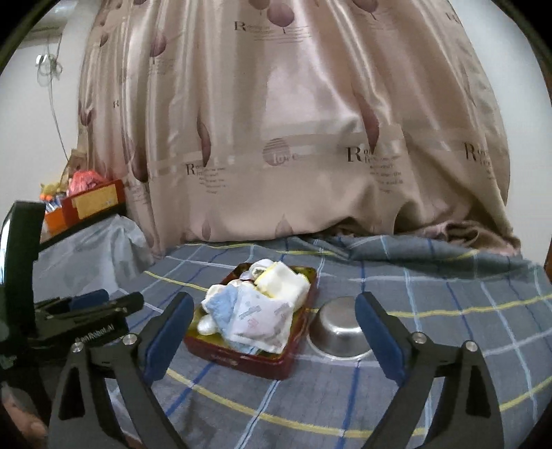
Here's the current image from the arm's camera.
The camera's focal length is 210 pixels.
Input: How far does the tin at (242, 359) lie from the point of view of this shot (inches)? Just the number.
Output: 9.5
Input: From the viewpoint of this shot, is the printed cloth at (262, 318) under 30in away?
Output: yes
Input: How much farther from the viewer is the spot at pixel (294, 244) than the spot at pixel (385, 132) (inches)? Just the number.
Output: 10.0
